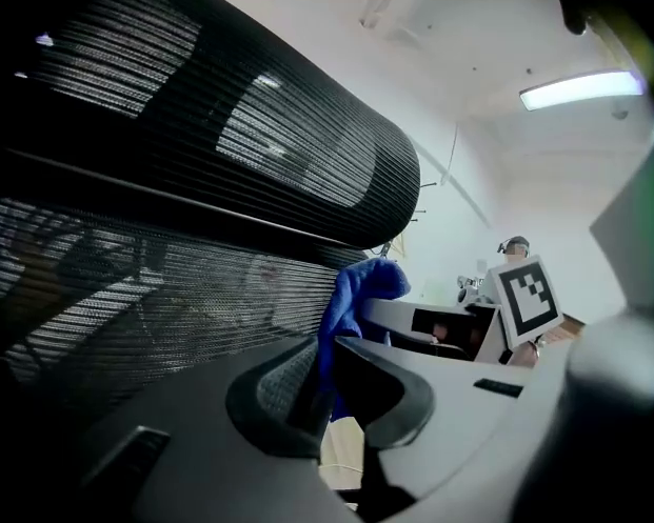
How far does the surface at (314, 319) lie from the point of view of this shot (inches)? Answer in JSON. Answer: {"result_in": 7}
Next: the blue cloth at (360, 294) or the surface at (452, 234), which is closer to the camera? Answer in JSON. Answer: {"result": "blue cloth at (360, 294)"}
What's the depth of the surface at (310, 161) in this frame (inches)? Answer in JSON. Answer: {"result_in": 4}
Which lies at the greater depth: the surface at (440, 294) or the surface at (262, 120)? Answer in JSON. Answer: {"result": "surface at (440, 294)"}
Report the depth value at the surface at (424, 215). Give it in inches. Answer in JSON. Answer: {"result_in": 54}
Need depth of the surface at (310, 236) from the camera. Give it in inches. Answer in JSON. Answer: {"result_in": 4}
